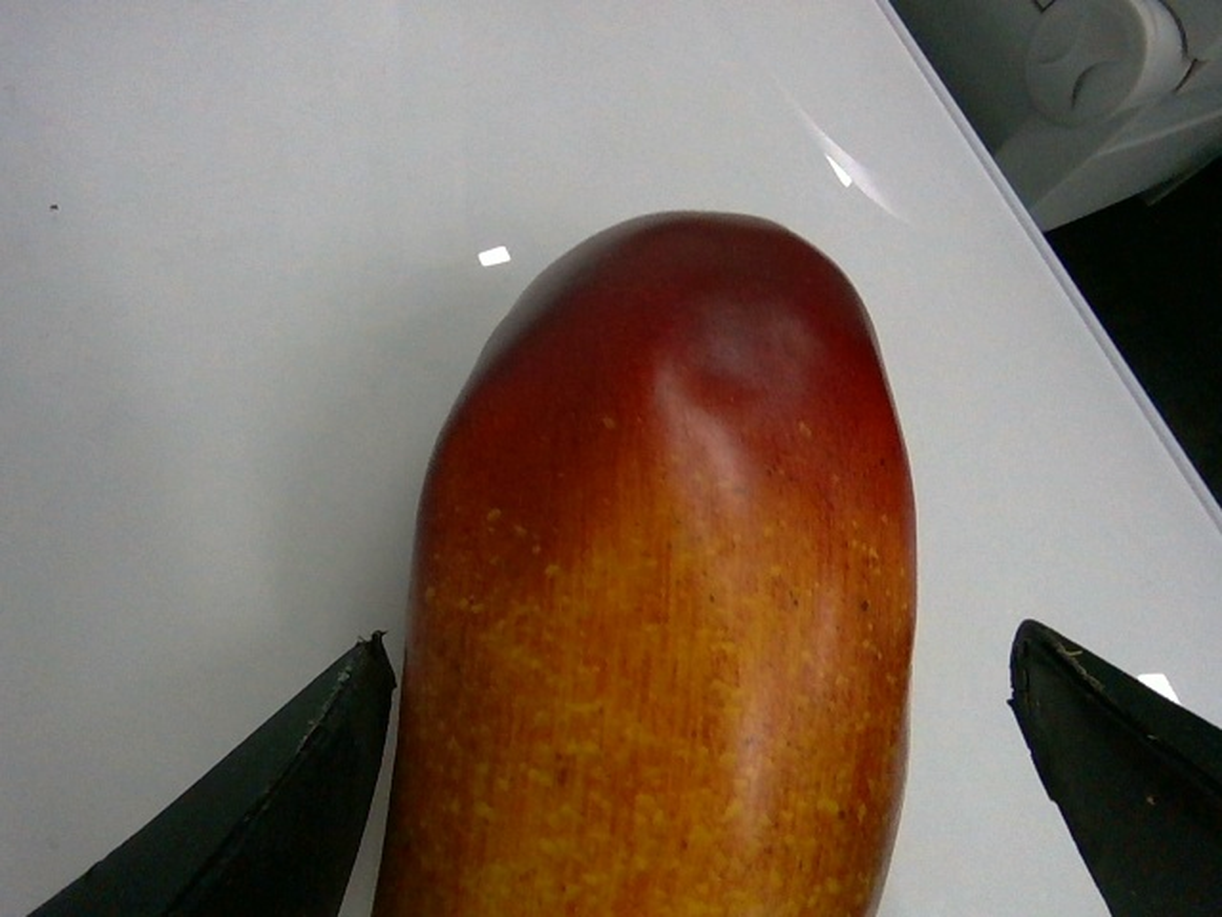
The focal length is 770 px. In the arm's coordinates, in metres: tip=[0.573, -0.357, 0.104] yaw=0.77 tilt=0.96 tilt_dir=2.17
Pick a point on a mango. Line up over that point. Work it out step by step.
Mango: pixel (667, 610)
Going straight down, the gripper lands at: (695, 648)
Gap right in the image: about -0.012 m
Gap up in the image: about -0.002 m
Image right, in the arm's axes = (cos(yaw), sin(yaw)) = (cos(0.77), sin(0.77)) = (0.718, 0.696)
Image up, in the arm's axes = (-sin(yaw), cos(yaw)) = (-0.696, 0.718)
Move = gap right * image right + gap up * image up = -0.012 * (0.718, 0.696) + (-0.002) * (-0.696, 0.718) = (-0.007, -0.010) m
Target = tip + move = (0.573, -0.357) + (-0.007, -0.010) = (0.566, -0.367) m
Length of the move = sqrt((-0.007)^2 + (-0.010)^2) = 0.012 m
Lined up already (within 0.02 m)? 0.012 < 0.02, so yes
